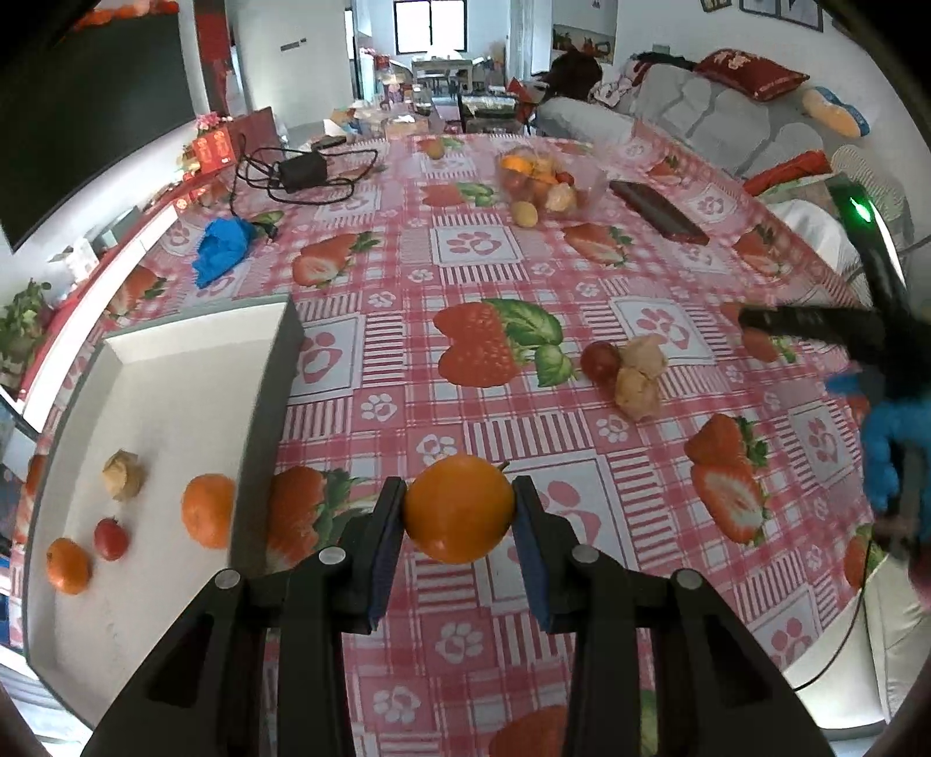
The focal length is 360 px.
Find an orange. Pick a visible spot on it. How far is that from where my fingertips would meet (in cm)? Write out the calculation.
Where the fingertips would meet: at (456, 490), depth ≈ 13.1 cm
Orange: at (460, 503), depth ≈ 9.8 cm
Ahead = object depth - fingertip depth = 9.8 - 13.1 = -3.3 cm
Right of the fingertips ≈ 0.1 cm
Down from the fingertips ≈ -0.5 cm
Straight-line distance = sqrt(ahead^2 + right^2 + down^2) = sqrt((-3.3)^2 + 0.1^2 + (-0.5)^2) = 3.3 cm
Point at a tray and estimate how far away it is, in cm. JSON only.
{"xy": [192, 390], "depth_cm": 19.9}
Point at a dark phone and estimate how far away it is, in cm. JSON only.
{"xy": [657, 211], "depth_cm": 35.0}
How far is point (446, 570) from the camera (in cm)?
14.3
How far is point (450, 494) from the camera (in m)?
0.099
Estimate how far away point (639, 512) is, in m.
0.156
